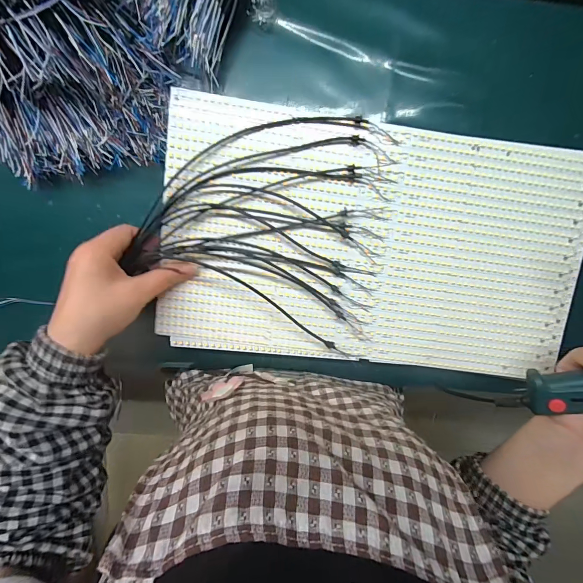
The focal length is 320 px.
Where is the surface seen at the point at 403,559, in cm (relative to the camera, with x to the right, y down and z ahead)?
(6.1, 14.5, 16.1)

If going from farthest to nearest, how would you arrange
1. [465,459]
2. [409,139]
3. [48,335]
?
[465,459], [409,139], [48,335]

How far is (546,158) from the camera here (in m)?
0.31

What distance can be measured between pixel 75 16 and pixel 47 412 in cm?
31.0

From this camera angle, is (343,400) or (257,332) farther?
(257,332)

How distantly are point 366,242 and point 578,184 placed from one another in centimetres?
22.0

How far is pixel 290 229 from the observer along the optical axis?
1.049ft

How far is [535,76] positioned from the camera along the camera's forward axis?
1.067 feet

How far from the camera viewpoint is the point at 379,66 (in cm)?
32.2

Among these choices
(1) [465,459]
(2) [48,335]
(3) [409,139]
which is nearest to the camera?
(2) [48,335]

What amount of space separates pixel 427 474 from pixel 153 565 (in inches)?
6.72

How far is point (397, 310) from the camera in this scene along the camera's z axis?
331mm

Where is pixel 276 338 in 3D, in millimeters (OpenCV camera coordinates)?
(-14, 51, 335)

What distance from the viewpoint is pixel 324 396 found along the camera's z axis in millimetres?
295

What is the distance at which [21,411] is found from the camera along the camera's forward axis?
24.7 centimetres

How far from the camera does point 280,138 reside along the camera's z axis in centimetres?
30.9

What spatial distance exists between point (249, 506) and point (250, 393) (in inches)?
3.96

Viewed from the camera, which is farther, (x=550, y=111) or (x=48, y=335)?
(x=550, y=111)

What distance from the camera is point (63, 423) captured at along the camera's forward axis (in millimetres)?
254

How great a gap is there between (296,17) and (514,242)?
1.008ft

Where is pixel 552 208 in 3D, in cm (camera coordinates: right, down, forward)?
(26.5, -8.3, 31.7)

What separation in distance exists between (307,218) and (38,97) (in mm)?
253

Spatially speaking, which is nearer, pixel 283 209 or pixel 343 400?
pixel 343 400
